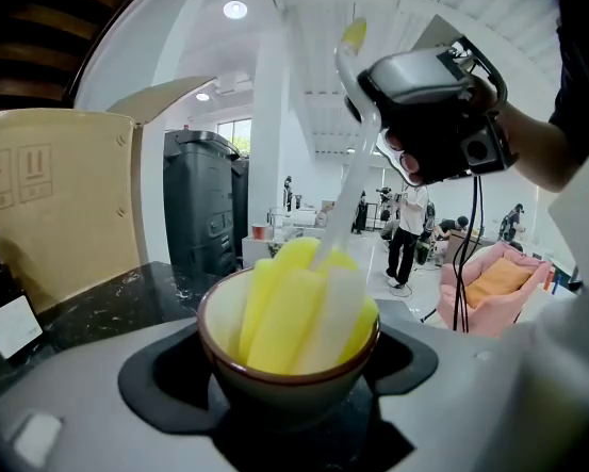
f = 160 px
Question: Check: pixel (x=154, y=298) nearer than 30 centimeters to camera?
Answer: yes

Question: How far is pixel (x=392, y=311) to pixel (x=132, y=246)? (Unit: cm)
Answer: about 46.3 centimeters

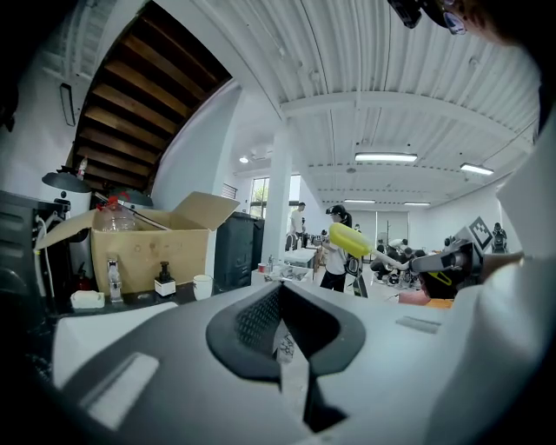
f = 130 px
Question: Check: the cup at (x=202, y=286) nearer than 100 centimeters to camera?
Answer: yes

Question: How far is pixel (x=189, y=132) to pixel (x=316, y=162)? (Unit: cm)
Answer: about 265.7 centimeters

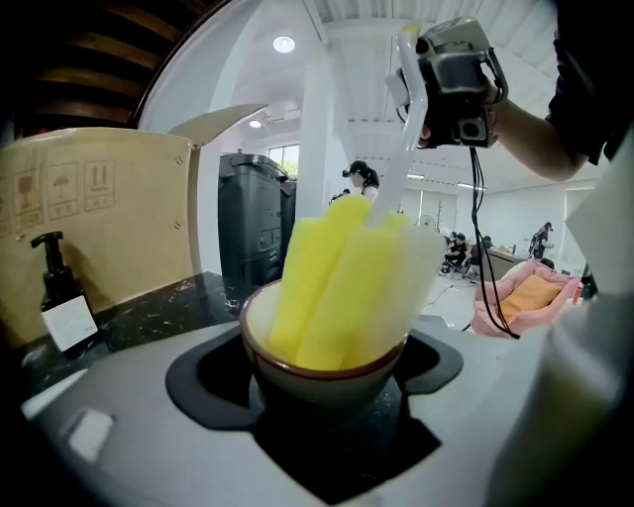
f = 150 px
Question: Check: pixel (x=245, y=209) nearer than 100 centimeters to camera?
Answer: yes

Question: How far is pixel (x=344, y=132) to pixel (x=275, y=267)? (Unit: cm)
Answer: about 287.6 centimeters

